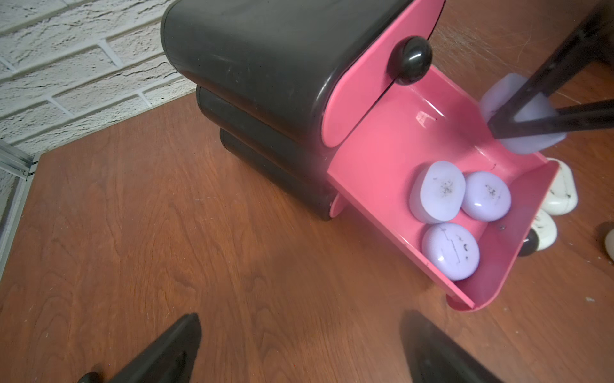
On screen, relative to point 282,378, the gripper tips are higher.
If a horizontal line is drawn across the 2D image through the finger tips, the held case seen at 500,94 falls above it.
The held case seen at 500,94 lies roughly 9.2 inches from the fingertips.
